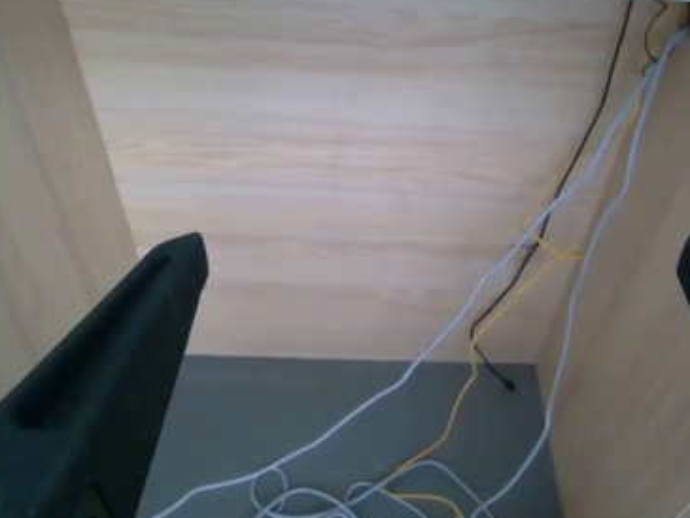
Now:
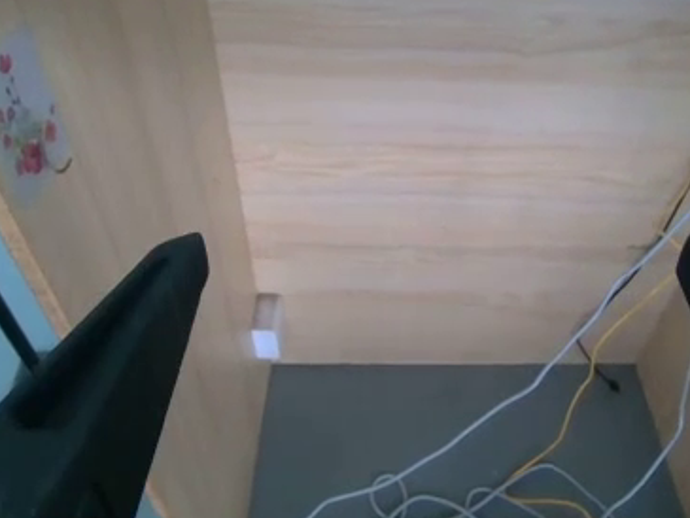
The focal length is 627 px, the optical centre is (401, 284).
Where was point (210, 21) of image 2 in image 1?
[60, 4]
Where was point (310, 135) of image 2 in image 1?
[176, 121]
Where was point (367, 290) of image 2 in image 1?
[255, 280]
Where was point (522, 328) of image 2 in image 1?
[417, 324]
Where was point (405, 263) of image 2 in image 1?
[289, 254]
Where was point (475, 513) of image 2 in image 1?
[351, 507]
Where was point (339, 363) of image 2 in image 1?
[237, 354]
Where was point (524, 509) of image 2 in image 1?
[402, 504]
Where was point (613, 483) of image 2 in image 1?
[495, 481]
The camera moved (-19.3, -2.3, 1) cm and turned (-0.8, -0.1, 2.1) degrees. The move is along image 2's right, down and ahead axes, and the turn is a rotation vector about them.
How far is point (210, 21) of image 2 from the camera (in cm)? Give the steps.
Match in image 1: (60, 4)
Lens distortion: small
Corrected for the turn = (60, 4) rotated by (0.8, 0.1, -2.1) degrees = (49, 6)
Shift in x = 49 - 210 = -161 px
Pixels from centre = 49 - 401 = -352 px
Depth = (focal length * move right - pixels from centre * move ahead) / shift = (627 * (-19.3) - (-352) * 1) / (-161) = (-12101.1 - (-352)) / (-161) = -11749.1 / (-161) = 73.0 cm
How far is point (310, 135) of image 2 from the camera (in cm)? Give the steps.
Match in image 1: (176, 121)
Lens distortion: small
Corrected for the turn = (176, 121) rotated by (0.8, 0.1, -2.1) degrees = (170, 120)
Shift in x = 170 - 310 = -140 px
Pixels from centre = 170 - 401 = -231 px
Depth = (focal length * move right - pixels from centre * move ahead) / shift = (627 * (-19.3) - (-231) * 1) / (-140) = (-12101.1 - (-231)) / (-140) = -11870.1 / (-140) = 84.8 cm
